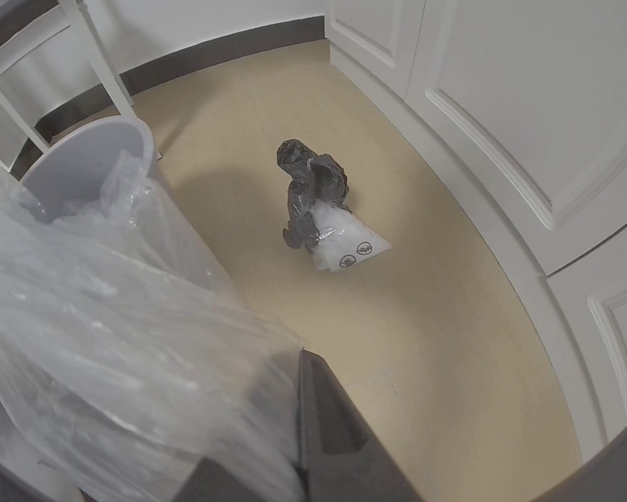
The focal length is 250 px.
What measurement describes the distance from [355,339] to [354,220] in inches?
6.52

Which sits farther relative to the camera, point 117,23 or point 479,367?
point 117,23

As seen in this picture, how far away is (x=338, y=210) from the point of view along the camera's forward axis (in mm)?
342

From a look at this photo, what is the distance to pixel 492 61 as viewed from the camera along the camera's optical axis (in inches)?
9.12

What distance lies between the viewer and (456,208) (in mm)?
436

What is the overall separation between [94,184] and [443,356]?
55.4 centimetres

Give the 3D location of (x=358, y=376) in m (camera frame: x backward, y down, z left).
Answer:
(-0.326, 0.170, -0.062)

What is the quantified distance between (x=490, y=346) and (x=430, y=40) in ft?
1.586

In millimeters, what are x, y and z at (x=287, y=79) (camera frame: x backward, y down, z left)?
(-637, -503, 70)

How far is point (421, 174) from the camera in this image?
47.2 centimetres

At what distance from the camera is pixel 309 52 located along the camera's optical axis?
2.358 ft

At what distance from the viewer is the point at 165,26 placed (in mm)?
523

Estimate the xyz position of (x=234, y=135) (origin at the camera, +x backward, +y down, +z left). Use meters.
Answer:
(-0.528, -0.266, 0.181)

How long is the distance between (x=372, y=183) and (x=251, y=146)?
0.272m

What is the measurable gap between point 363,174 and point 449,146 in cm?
16.7

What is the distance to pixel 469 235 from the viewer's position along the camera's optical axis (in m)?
0.412

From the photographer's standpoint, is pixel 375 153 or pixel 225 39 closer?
pixel 375 153

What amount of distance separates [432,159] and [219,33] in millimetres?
791

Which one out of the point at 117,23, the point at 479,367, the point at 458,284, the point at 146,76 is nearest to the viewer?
the point at 479,367

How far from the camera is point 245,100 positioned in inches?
23.34

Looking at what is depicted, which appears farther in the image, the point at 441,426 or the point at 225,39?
the point at 225,39

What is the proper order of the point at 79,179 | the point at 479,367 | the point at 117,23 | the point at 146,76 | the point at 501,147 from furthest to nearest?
the point at 146,76 → the point at 117,23 → the point at 479,367 → the point at 501,147 → the point at 79,179

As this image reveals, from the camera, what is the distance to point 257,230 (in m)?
0.421
